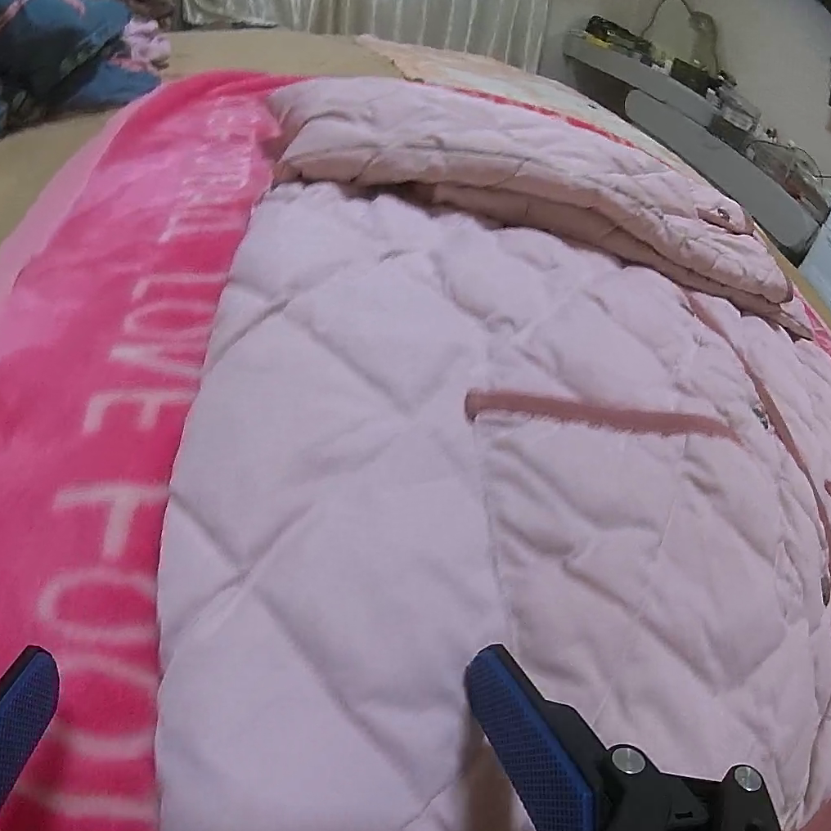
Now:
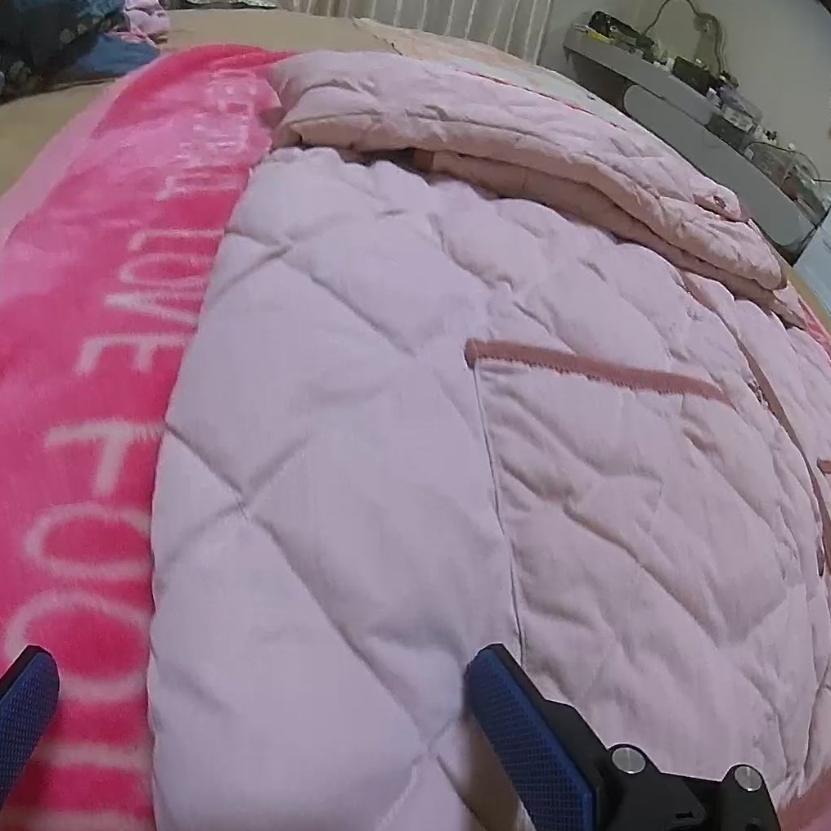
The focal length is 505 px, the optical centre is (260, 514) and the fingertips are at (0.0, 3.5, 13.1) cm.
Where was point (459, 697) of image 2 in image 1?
[457, 753]
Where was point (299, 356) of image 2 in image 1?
[298, 420]
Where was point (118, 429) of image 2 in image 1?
[124, 492]
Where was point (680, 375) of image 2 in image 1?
[684, 414]
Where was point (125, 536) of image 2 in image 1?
[133, 601]
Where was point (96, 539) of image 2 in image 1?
[105, 604]
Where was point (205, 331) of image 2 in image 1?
[207, 393]
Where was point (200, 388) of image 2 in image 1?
[202, 454]
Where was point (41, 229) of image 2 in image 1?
[46, 274]
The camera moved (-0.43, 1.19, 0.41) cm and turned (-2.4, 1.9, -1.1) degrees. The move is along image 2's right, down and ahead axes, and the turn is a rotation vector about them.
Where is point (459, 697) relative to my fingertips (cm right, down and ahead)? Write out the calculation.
Same point in image 1: (457, 753)
Lens distortion: too large to triangulate
Estimated depth ≈ 9.7 cm
Right of the camera ≈ 4.3 cm
Down from the camera ≈ 3.9 cm
Offset = (right, down, depth) − fingertips = (4.3, 3.9, 9.7) − (0.0, 3.5, 13.1) = (4.3, 0.4, -3.4) cm
Between the fingers? maybe
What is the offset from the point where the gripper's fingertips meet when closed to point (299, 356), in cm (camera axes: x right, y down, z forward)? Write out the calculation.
Same point in image 1: (298, 420)
Lens distortion: too large to triangulate
Estimated depth ≈ 14.0 cm
Right of the camera ≈ 1.1 cm
Down from the camera ≈ -4.6 cm
Offset = (right, down, depth) − fingertips = (1.1, -4.6, 14.0) − (0.0, 3.5, 13.1) = (1.1, -8.1, 0.9) cm
Between the fingers? no
